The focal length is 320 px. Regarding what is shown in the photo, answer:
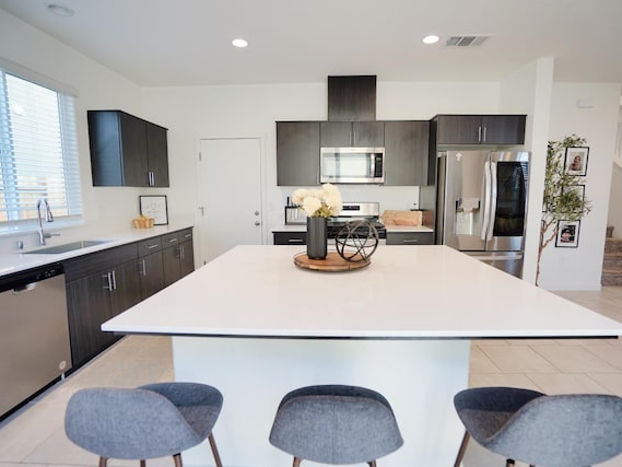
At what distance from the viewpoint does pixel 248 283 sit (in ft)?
5.04

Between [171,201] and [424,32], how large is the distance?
3.57m

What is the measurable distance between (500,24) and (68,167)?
406cm

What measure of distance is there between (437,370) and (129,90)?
445cm

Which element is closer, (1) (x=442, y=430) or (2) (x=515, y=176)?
(1) (x=442, y=430)

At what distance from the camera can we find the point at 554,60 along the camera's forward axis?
3342mm

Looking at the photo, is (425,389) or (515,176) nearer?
(425,389)

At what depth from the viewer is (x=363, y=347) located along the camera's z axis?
140 centimetres

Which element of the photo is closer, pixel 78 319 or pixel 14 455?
pixel 14 455

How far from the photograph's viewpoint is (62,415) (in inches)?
79.1

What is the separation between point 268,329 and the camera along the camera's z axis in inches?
40.5

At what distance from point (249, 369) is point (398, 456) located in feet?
2.62

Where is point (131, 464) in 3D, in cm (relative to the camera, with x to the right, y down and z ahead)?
(-90, 116, 164)

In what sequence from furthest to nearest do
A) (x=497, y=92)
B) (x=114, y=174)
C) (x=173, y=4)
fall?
(x=497, y=92) → (x=114, y=174) → (x=173, y=4)

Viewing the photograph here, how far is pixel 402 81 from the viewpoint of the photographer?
4033mm

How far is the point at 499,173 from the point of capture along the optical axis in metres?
3.43

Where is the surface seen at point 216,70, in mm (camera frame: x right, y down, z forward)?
(-1062, -1846, 3674)

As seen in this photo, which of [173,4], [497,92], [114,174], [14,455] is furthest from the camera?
[497,92]

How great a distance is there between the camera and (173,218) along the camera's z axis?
4453 millimetres

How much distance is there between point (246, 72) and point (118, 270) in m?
2.54

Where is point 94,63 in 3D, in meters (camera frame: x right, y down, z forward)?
(-2.25, -1.76, 3.39)

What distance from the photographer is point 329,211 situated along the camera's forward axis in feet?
5.80

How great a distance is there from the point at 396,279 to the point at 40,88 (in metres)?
3.37
